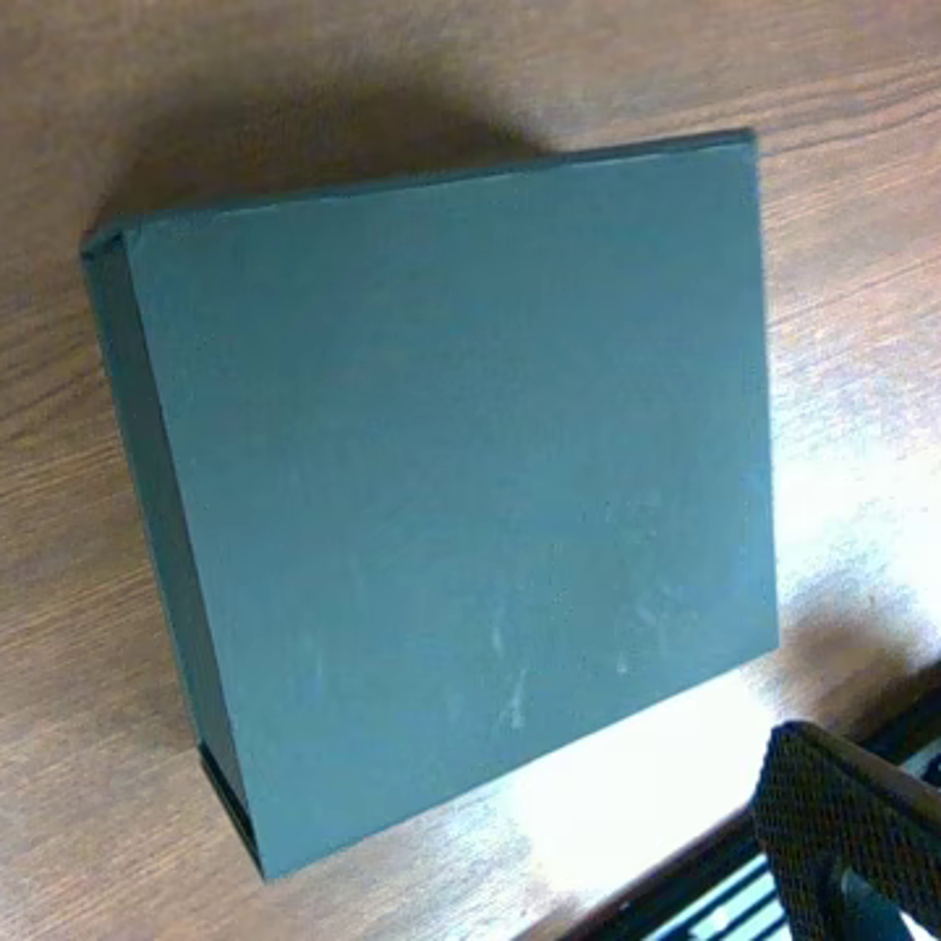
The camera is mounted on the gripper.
Input: How much further along its pointing direction must the tool tip go to reach the level of the container located at (456, 484)?
Output: The approach-axis offset between the TCP and the container located at (456, 484) is 6 inches.
Input: side-to-side offset of the container located at (456, 484) from fingertips
Output: The lateral move that lines the hand up with the container located at (456, 484) is 1 inch right.
